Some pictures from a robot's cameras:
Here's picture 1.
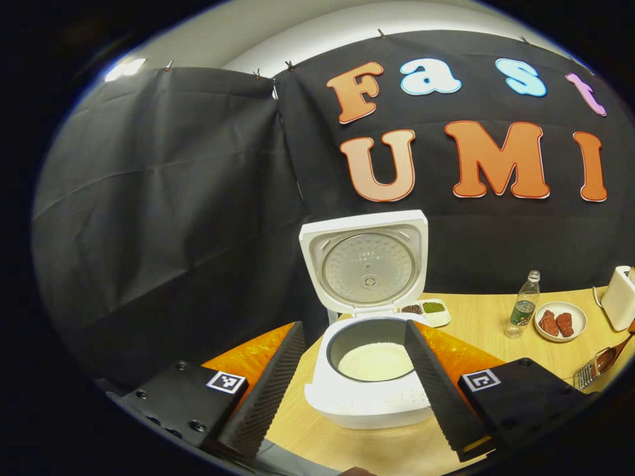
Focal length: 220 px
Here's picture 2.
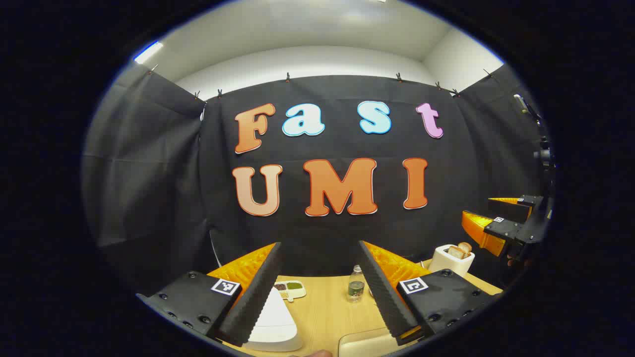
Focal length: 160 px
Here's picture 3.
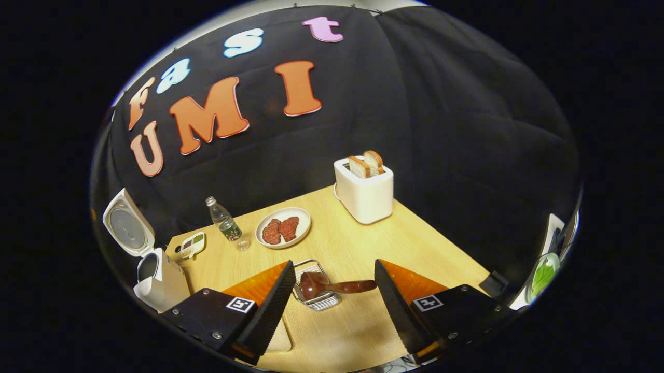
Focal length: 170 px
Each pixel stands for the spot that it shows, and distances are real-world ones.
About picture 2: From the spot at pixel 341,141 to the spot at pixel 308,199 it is 0.356 m.
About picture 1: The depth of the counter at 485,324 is 0.429 m.
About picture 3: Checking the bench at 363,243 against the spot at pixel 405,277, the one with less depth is the spot at pixel 405,277.
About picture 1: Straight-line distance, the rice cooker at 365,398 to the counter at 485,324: 0.471 m.
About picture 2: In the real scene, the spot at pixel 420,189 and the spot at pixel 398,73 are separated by 0.915 m, point to point.
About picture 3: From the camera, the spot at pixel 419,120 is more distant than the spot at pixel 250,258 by 0.244 m.
